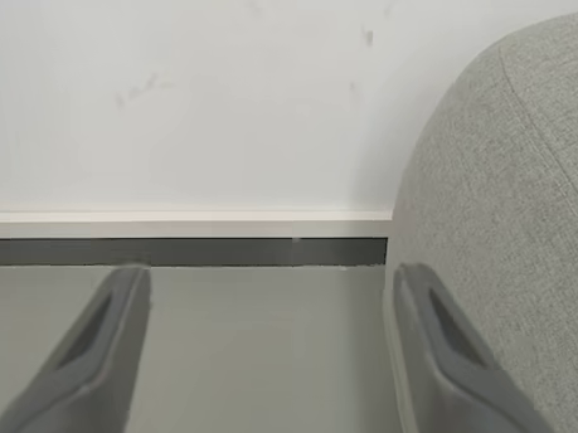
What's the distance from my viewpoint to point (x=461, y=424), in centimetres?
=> roughly 7 cm
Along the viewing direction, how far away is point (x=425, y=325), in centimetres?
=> roughly 9 cm
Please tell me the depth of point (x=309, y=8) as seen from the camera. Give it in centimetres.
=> roughly 47 cm
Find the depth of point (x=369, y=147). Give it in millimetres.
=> roughly 541 mm
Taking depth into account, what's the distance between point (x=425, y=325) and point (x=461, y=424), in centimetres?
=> roughly 2 cm
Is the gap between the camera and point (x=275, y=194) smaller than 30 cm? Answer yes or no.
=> no
